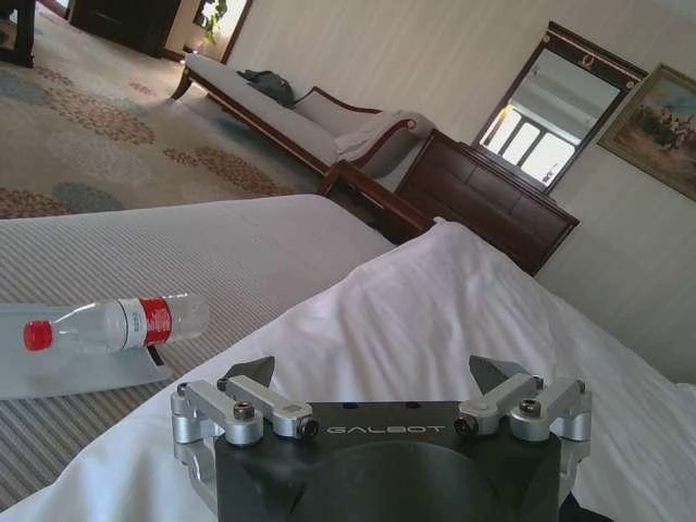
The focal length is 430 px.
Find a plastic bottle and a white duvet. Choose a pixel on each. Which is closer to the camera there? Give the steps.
Plastic bottle: at (104, 326), depth ≈ 49.1 cm
White duvet: at (393, 334), depth ≈ 58.2 cm
Compare the depths: 49.1 < 58.2
Closer to the camera: plastic bottle
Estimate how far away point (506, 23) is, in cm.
310.9
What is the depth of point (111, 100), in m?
2.579
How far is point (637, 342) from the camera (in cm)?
318.3
